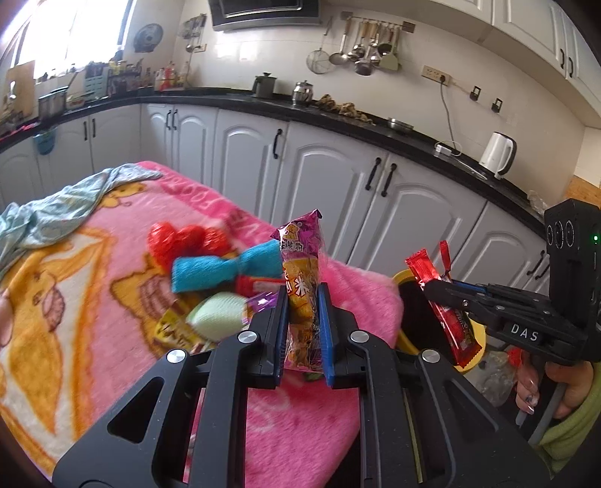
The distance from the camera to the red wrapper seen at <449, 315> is 153 mm.
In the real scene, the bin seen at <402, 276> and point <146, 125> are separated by 1732 mm, point to point.
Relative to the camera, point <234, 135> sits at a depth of 953 mm.
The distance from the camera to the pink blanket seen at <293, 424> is 171 mm.
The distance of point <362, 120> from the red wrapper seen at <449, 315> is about 1126 mm.
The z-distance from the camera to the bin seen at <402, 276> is 474 mm.
